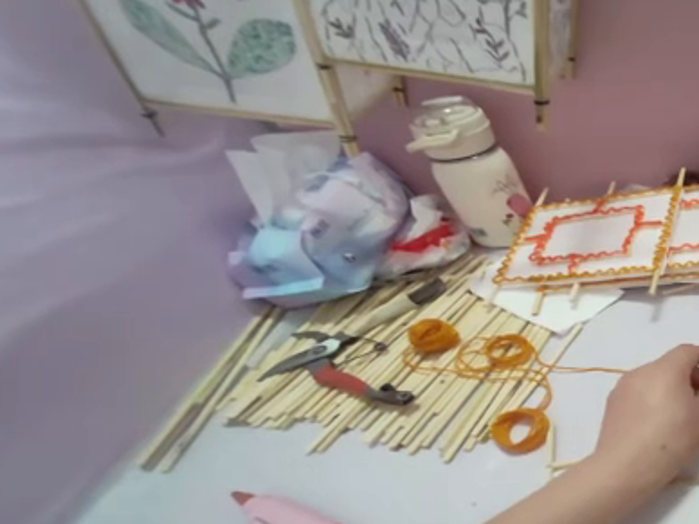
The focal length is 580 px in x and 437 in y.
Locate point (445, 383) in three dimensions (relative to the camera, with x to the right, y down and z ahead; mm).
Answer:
(62, 125, 481)

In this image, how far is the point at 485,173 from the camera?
611mm

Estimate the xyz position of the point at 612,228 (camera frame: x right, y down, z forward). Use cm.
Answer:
(22.1, -5.3, 52.4)

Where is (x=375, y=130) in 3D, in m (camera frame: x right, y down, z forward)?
(0.030, -0.174, 0.692)

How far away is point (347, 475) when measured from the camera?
0.447 m

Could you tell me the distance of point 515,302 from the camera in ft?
1.749

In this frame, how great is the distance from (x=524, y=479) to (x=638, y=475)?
0.115 metres

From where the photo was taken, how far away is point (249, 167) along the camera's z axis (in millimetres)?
628

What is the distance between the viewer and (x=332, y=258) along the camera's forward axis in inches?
24.67

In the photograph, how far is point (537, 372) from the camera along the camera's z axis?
0.443 meters

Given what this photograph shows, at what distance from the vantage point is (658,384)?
28.9 centimetres

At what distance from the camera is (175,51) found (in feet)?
1.846

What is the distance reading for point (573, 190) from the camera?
2.185 feet
